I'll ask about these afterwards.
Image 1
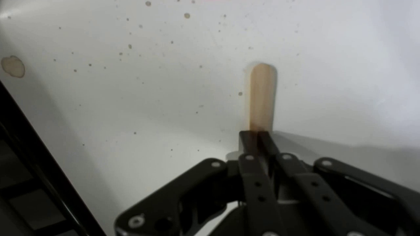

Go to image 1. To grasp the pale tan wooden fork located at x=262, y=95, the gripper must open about 17 mm.
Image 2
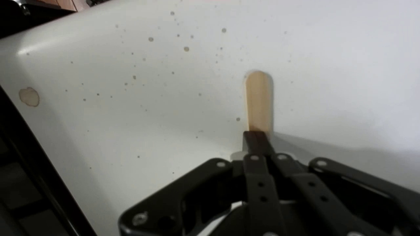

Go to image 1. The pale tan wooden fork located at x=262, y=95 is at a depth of 157 mm.
